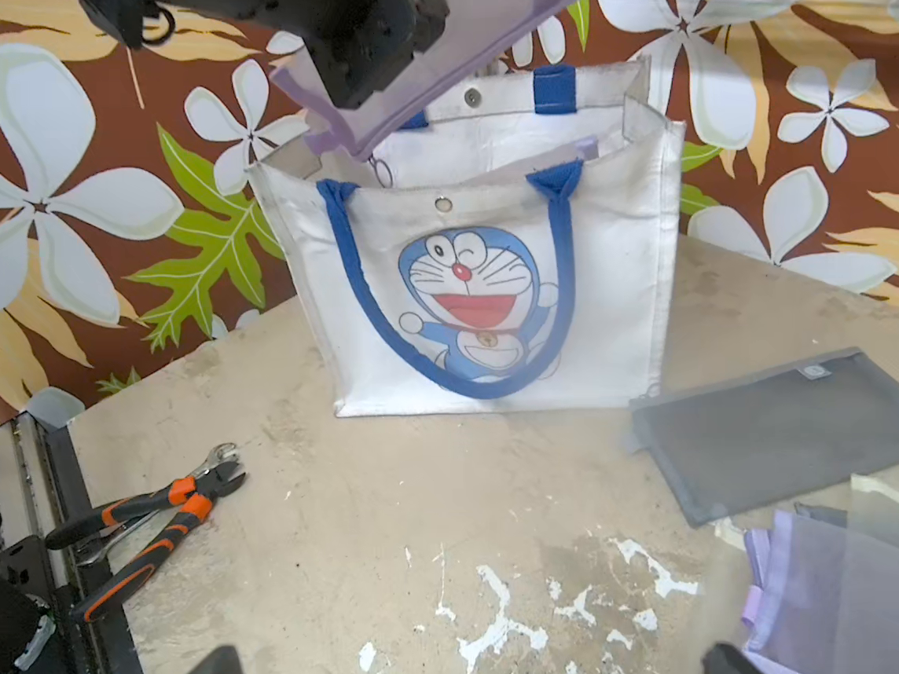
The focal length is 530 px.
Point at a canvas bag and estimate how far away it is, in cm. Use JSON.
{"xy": [481, 253], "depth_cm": 39.4}
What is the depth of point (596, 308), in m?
0.434
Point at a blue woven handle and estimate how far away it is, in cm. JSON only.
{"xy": [559, 177], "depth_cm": 33.2}
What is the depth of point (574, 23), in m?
0.681
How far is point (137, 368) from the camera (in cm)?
67.6
